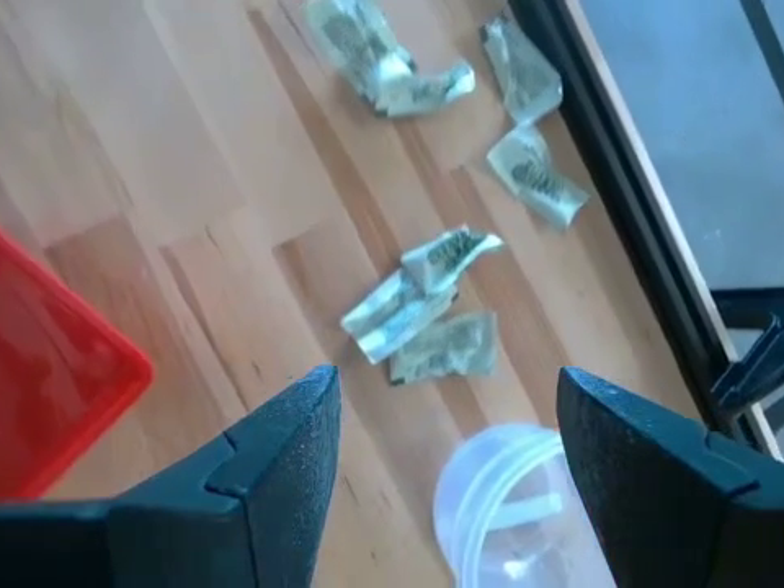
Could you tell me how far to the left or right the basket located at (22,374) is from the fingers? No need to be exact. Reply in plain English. Measured sideways from the fingers, the position of the basket is 18 cm to the left.
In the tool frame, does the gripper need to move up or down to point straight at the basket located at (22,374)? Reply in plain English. To aim directly at the basket located at (22,374), the end effector must shift, in its own frame, down.
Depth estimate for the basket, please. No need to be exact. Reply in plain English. The distance from the camera to the basket is 23 cm.
